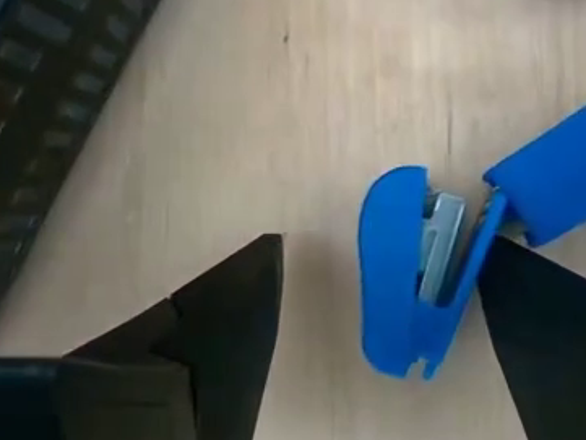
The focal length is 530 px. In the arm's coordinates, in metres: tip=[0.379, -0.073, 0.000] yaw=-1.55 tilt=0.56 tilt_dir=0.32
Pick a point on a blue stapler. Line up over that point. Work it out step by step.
Blue stapler: at (411, 276)
Going straight down, the gripper lands at: (379, 258)
Offset right in the picture ≈ 0.007 m
Offset up in the picture ≈ -0.003 m
Picture right, in the arm's axes = (cos(yaw), sin(yaw)) = (cos(-1.55), sin(-1.55)) = (0.021, -1.000)
Picture up, in the arm's axes = (-sin(yaw), cos(yaw)) = (1.000, 0.021)
Move = offset right * picture right + offset up * picture up = 0.007 * (0.021, -1.000) + (-0.003) * (1.000, 0.021) = (-0.003, -0.007) m
Goal = tip + move = (0.379, -0.073) + (-0.003, -0.007) = (0.376, -0.080) m
Distance to move = sqrt((-0.003)^2 + (-0.007)^2) = 0.008 m
Lined up before the move (within 0.02 m)? 0.008 < 0.02, so yes
